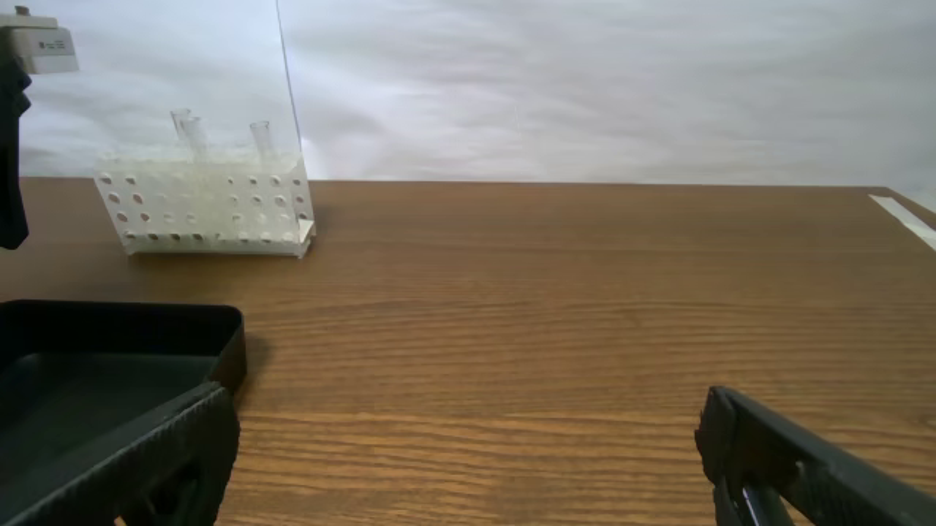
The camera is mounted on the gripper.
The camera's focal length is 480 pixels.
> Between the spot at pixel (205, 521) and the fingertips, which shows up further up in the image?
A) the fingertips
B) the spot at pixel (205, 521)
A) the fingertips
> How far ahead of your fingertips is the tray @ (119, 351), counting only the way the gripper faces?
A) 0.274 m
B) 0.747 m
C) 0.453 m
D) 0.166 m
D) 0.166 m
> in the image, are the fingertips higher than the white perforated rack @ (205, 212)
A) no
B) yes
A) no
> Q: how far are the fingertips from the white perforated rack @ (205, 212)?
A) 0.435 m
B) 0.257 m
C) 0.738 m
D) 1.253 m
A) 0.435 m
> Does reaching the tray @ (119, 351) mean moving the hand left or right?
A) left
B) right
A) left
